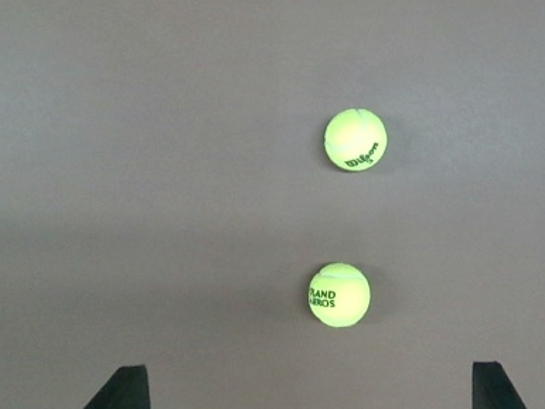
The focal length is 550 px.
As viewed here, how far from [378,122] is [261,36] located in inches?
6.84

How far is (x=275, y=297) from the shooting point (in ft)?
2.133

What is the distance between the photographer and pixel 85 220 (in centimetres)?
67.2

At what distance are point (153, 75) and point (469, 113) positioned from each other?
1.205 ft

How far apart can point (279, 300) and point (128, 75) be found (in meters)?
0.314

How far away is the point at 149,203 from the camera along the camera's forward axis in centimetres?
66.0

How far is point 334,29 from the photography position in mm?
617

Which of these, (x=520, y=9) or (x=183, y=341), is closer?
(x=520, y=9)

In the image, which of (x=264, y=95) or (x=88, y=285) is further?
(x=88, y=285)

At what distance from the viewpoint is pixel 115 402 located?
0.136 metres

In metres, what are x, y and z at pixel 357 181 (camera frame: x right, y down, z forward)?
(0.099, -0.026, 0.627)

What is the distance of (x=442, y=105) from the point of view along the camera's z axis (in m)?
0.607

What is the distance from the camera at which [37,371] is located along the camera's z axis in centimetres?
69.4

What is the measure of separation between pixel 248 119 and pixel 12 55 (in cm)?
28.4

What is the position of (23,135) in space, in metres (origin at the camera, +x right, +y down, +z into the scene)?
(-0.286, -0.082, 0.674)

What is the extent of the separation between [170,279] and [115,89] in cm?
22.9

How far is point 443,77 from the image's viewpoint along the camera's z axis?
1.982 ft

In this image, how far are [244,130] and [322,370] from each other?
29.3 centimetres

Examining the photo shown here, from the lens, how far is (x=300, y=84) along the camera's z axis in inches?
24.70

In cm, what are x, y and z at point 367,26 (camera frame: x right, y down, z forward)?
(10.9, -20.6, 61.2)

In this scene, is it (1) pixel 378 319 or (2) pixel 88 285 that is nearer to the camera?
(1) pixel 378 319
